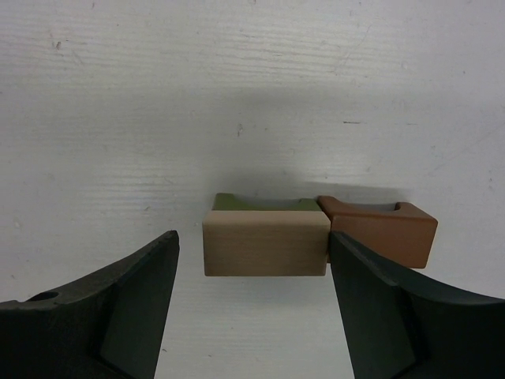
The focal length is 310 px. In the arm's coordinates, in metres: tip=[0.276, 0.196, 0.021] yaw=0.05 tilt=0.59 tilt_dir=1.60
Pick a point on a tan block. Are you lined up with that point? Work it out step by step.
Tan block: pixel (246, 242)
Spot straight below the gripper: (255, 231)
Gap right in the image ≈ -0.004 m
Gap up in the image ≈ -0.002 m
Image right, in the arm's axes = (cos(yaw), sin(yaw)) = (cos(0.05), sin(0.05)) = (0.999, 0.050)
Image up, in the arm's axes = (-sin(yaw), cos(yaw)) = (-0.050, 0.999)
Move = gap right × image right + gap up × image up = -0.004 × (0.999, 0.050) + (-0.002) × (-0.050, 0.999) = (-0.004, -0.002) m
New position = tip + move = (0.276, 0.196) + (-0.004, -0.002) = (0.272, 0.194) m
Distance to move = √((-0.004)² + (-0.002)²) = 0.004 m
Lined up (within 0.02 m)? 0.004 < 0.02, so yes
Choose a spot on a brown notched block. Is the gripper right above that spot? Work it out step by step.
Brown notched block: pixel (400, 234)
Spot straight below the gripper: (255, 231)
Gap right in the image ≈ 0.074 m
Gap up in the image ≈ -0.005 m
Image right, in the arm's axes = (cos(yaw), sin(yaw)) = (cos(0.05), sin(0.05)) = (0.999, 0.050)
Image up, in the arm's axes = (-sin(yaw), cos(yaw)) = (-0.050, 0.999)
Move = gap right × image right + gap up × image up = 0.074 × (0.999, 0.050) + (-0.005) × (-0.050, 0.999) = (0.074, -0.001) m
New position = tip + move = (0.276, 0.196) + (0.074, -0.001) = (0.350, 0.195) m
Distance to move = √(0.074² + (-0.001)²) = 0.074 m
Lined up (within 0.02 m)? 0.074 ≥ 0.02, so no
